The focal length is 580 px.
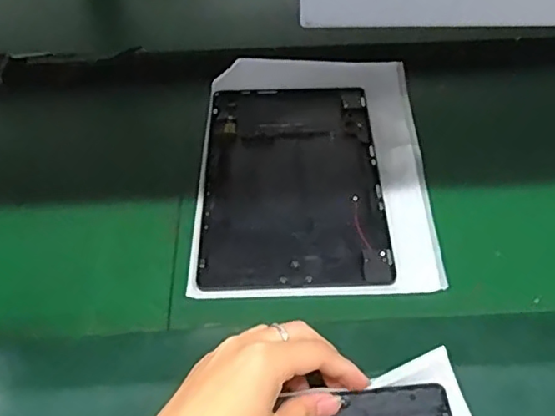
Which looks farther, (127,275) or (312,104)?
(312,104)

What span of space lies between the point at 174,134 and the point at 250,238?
153mm

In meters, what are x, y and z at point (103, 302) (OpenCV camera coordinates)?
(-0.131, 0.071, 0.440)

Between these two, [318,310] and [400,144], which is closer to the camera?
[318,310]

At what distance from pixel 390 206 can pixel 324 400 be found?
7.36 inches

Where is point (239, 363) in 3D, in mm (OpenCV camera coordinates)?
(-21, 87, 326)

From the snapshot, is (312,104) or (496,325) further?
(312,104)

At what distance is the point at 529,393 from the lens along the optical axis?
38.7 centimetres

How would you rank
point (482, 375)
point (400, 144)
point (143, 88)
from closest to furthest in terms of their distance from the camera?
point (482, 375)
point (400, 144)
point (143, 88)

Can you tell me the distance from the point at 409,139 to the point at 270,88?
15.6cm

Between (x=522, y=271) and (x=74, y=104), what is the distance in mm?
462

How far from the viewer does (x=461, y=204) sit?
493mm

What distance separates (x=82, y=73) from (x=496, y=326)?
0.477 metres

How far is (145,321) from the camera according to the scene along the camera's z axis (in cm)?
43.2

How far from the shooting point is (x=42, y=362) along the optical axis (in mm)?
406

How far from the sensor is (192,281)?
0.452 metres

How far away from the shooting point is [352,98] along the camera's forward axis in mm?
583

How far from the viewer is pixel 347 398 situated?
383mm

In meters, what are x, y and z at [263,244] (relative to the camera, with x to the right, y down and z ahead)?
(-0.011, 0.030, 0.476)

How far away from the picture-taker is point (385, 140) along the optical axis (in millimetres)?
544

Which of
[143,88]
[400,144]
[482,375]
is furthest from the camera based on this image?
[143,88]

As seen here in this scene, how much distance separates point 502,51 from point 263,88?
0.909 feet

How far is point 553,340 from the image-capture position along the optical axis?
41.0cm
